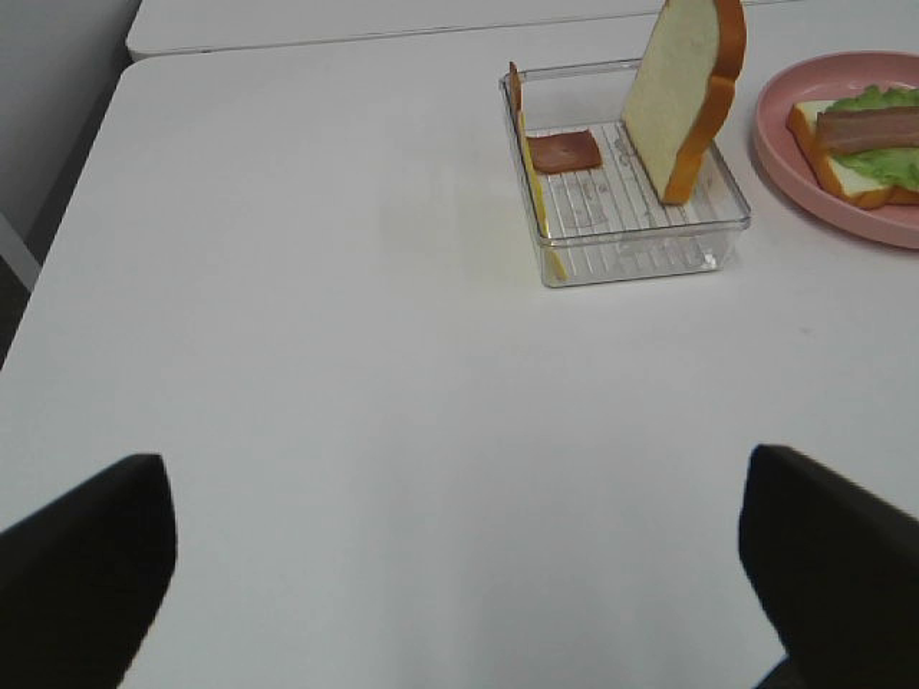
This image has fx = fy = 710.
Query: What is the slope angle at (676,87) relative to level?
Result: around 81 deg
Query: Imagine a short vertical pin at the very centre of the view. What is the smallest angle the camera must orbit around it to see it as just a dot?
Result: around 38 deg
